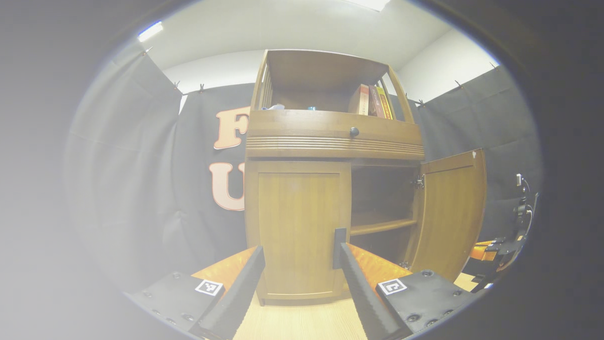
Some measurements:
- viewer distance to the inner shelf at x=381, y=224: 18.0 in
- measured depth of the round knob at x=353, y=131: 15.8 in
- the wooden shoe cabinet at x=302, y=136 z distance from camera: 16.0 in
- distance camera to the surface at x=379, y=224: 18.2 in
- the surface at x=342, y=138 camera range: 16.3 in
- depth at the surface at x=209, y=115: 36.5 in
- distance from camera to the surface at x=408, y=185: 20.1 in
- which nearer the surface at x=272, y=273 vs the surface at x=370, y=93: the surface at x=272, y=273
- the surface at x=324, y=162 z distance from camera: 16.2 in
